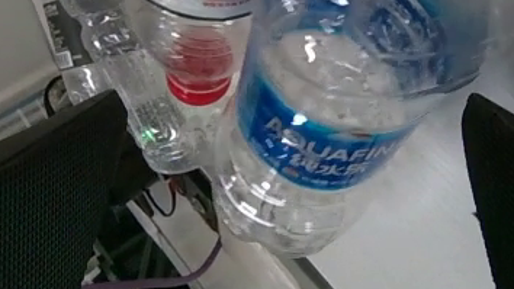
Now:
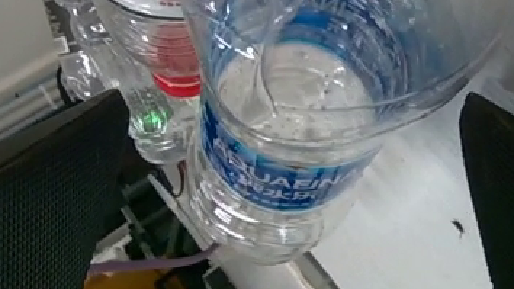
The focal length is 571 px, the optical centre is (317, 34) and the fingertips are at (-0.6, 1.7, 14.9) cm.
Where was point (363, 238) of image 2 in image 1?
[374, 239]
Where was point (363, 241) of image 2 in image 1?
[373, 243]
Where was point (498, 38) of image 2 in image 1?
out of view
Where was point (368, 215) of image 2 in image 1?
[382, 214]
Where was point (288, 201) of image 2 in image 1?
[339, 178]
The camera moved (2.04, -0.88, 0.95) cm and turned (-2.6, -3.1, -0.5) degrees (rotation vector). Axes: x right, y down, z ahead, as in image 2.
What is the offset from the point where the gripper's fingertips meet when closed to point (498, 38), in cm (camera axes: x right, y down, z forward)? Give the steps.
Match in image 1: out of view, so can't triangulate
Depth by eye ~ 13.4 cm
Right of the camera = (x - centre x) * depth / focal length = (498 - 317) * 13.4 / 571 = 4.2 cm
Down from the camera = (y - centre y) * depth / focal length = (38 - 34) * 13.4 / 571 = 0.1 cm
From the fingertips = (right, down, depth) - fingertips = (4.2, 0.1, 13.4) - (-0.6, 1.7, 14.9) = (4.8, -1.6, -1.5) cm
Between the fingers? no
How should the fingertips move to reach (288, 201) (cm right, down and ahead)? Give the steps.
Match in image 1: (339, 178)
Lens distortion: small
Corrected for the turn = (339, 178) rotated by (2.6, 3.1, 0.5) degrees = (369, 151)
Parallax in x = 369 - 288 = 81 px
Pixels from centre = 369 - 317 = 52 px
Depth = (focal length * move right - pixels from centre * move ahead) / parallax = (571 * 2.04 - 52 * 0.95) / 81 = (1164.84 - 49.4) / 81 = 1115.44 / 81 = 13.8 cm
Right of the camera = (x - centre x) * depth / focal length = (288 - 317) * 13.8 / 571 = -0.7 cm
Down from the camera = (y - centre y) * depth / focal length = (201 - 34) * 13.8 / 571 = 4.0 cm
From the fingertips = (right, down, depth) - fingertips = (-0.7, 4.0, 13.8) - (-0.6, 1.7, 14.9) = (-0.1, 2.3, -1.1) cm
Between the fingers? maybe
